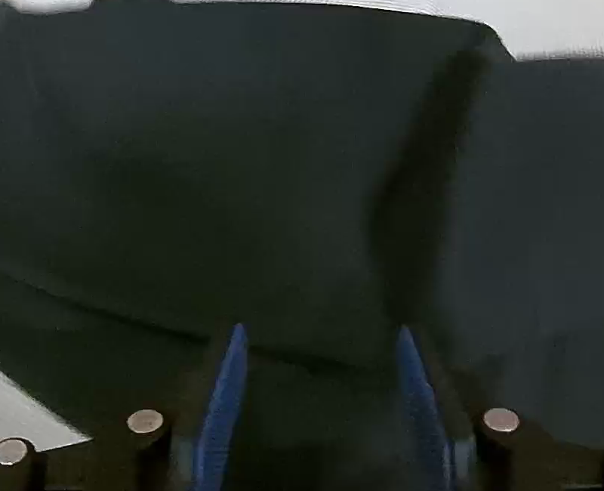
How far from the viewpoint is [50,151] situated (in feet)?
0.67

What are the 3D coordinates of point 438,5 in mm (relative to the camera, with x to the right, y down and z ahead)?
(78, -136, 233)

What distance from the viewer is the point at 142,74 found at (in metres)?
0.21

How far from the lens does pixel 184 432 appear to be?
0.249 ft

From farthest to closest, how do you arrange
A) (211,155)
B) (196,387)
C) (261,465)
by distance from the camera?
(211,155) > (261,465) > (196,387)

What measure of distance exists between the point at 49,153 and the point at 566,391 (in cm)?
24.7

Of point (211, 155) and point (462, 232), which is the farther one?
point (211, 155)

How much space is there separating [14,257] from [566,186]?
0.24 metres

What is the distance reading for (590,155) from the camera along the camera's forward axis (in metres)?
0.17

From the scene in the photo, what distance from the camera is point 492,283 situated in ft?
0.51

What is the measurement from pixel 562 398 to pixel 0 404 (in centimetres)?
22.5

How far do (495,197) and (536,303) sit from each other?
0.04 meters

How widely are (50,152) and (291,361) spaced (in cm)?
15.6

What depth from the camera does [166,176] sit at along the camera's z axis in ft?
0.61

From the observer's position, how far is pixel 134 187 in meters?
0.19

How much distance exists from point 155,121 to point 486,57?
0.16 meters

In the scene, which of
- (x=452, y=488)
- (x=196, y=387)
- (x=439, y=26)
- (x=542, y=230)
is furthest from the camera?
(x=439, y=26)

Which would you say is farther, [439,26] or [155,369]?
[439,26]

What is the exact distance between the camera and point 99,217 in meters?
0.18

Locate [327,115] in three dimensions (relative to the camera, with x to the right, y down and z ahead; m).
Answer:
(0.010, -0.053, 0.186)

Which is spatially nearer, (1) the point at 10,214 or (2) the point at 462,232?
(2) the point at 462,232

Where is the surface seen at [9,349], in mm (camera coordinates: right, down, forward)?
(-128, 48, 173)

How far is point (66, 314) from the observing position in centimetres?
17.4
